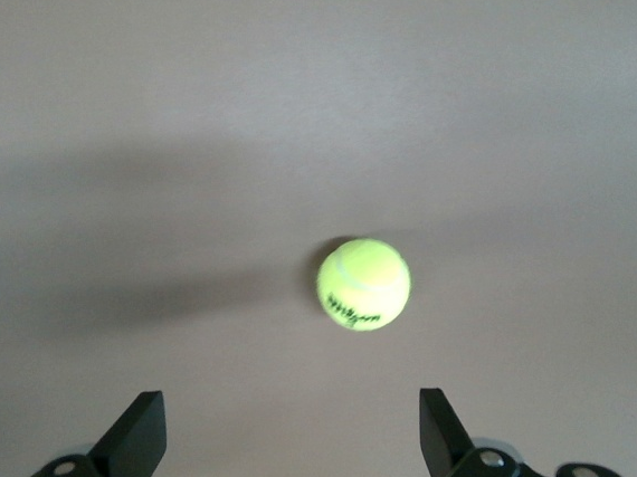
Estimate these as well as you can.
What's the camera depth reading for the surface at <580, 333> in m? Around 0.420 meters
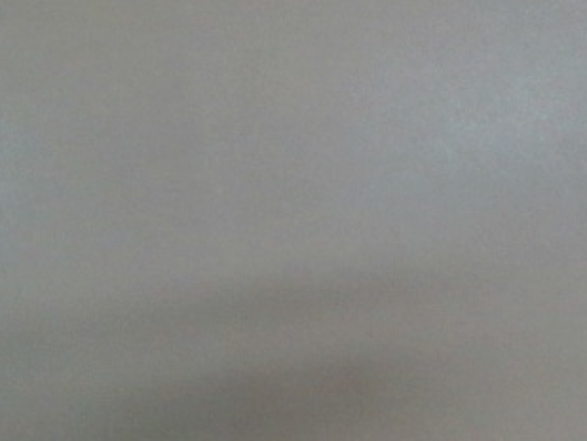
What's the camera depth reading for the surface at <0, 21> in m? Around 0.643 meters
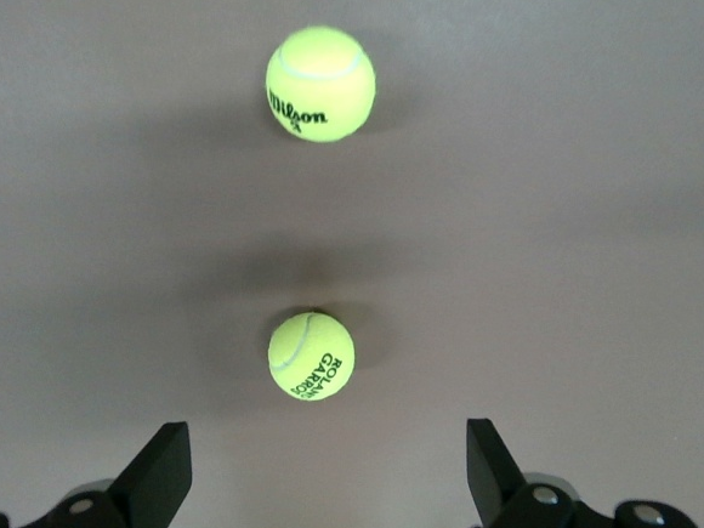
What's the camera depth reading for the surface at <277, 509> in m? Around 0.483 meters
